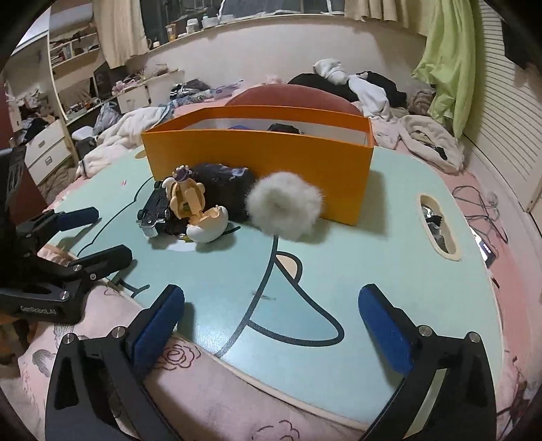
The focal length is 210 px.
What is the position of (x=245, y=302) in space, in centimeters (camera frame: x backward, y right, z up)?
(-11.7, -1.5, -4.3)

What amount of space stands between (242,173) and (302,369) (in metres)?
0.137

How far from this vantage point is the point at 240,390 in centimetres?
7.0

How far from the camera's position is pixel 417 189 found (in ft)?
0.675

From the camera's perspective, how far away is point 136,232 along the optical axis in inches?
6.54

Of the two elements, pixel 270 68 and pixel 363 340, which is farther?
pixel 270 68

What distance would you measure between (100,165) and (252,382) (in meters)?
1.012

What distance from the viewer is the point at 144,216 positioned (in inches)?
5.84

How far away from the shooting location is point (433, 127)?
22.39 inches

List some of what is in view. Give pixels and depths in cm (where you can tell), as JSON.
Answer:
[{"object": "egg shell", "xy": [196, 210], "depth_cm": 14.4}, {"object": "pale green table", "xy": [339, 271], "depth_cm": 13.0}, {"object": "orange box", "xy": [257, 159], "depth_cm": 15.3}, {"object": "cable", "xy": [486, 218]}, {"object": "grey fluffy ball", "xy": [283, 207], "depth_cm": 14.3}, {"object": "upturned dark green toy car", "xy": [154, 208], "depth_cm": 15.3}]

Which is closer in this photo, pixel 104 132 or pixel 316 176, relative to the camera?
pixel 316 176

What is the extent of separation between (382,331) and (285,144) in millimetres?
129

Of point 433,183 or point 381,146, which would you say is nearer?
point 433,183

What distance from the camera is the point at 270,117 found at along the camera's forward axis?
246 mm

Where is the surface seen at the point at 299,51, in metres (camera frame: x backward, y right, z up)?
(-0.954, 0.184, 1.123)

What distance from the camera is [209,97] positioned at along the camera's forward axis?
48.85 inches

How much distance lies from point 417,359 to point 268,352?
0.072m

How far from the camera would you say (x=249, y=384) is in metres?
0.077
